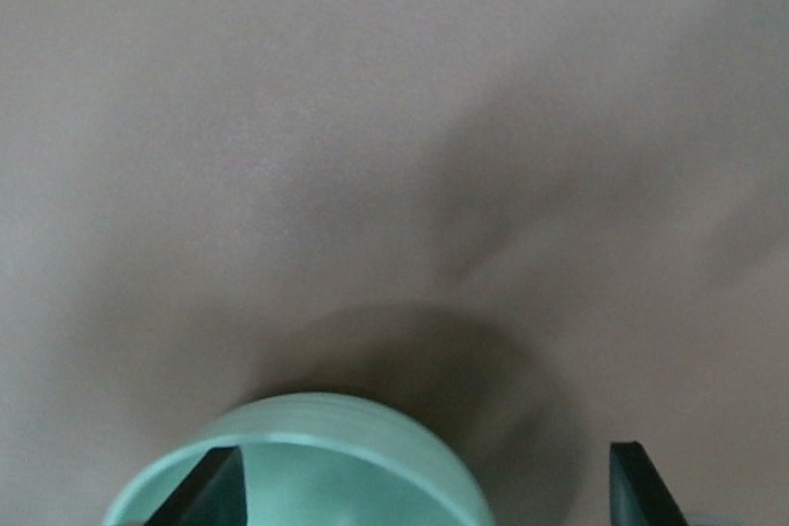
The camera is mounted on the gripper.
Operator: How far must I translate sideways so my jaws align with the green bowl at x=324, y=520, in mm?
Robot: left by 44 millimetres
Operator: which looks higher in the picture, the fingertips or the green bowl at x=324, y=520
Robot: the fingertips
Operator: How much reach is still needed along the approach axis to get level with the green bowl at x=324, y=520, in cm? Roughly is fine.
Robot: 7 centimetres
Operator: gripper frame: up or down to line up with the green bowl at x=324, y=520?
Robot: down
